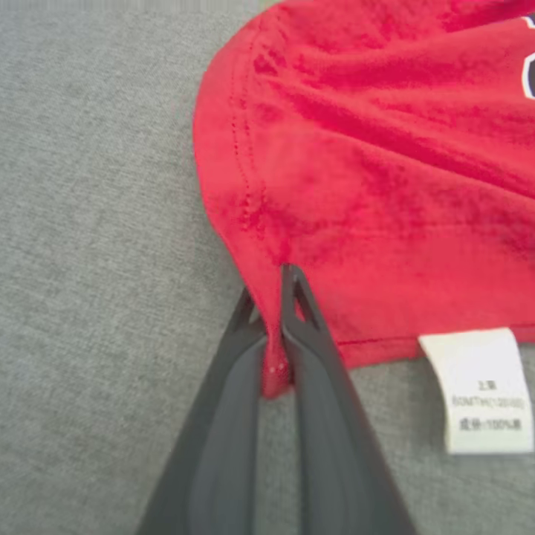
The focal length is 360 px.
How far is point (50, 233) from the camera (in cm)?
11.2
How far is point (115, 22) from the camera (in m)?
0.167
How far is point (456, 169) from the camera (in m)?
0.137
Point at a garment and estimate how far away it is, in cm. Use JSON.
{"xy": [465, 151], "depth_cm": 13.9}
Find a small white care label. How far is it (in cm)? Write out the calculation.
Position in the image: (475, 355)
Edge pixels: (465, 332), (494, 453)
Span in pixels = sqrt((494 - 465)^2 + (453 - 332)^2) = 124 px
Actual span: about 3.3 cm
Distance = focal length * actual span / span in pixels = 360 * 3.3 / 124 = 9.6 cm
